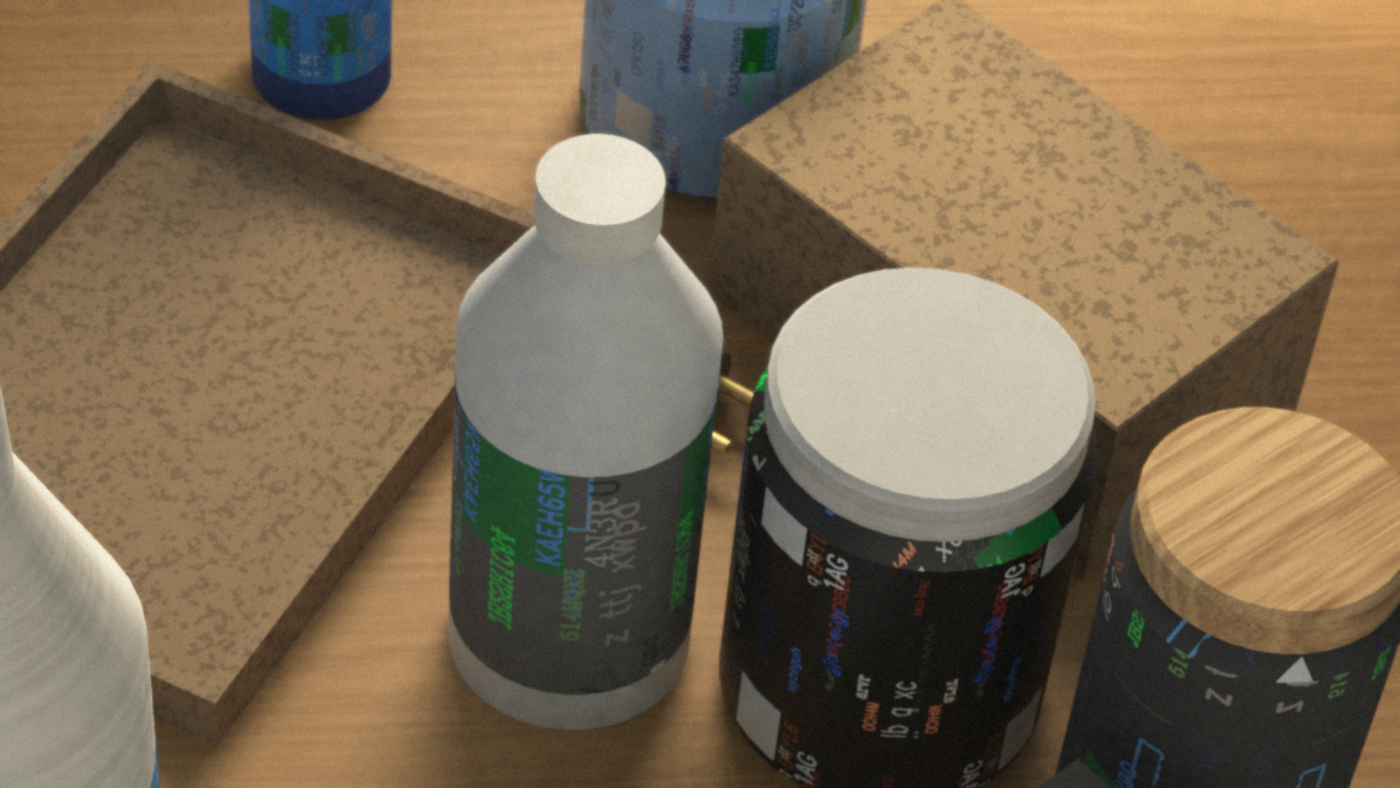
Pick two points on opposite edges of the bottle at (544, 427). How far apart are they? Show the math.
Real span ≈ 6.3 cm
Edges: (454, 418), (711, 445)
Span in the image = √((711 - 454)² + (445 - 418)²) = 258 px
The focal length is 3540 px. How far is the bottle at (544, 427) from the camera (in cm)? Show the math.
Distance = focal length · real span / span in the image = 3540 · 6.3 / 258 = 86.4 cm
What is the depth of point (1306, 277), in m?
0.965
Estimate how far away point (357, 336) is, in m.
1.007
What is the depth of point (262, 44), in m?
1.057
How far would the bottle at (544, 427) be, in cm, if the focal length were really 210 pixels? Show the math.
Distance = focal length · real span / span in the image = 210 · 6.3 / 258 = 5.1 cm
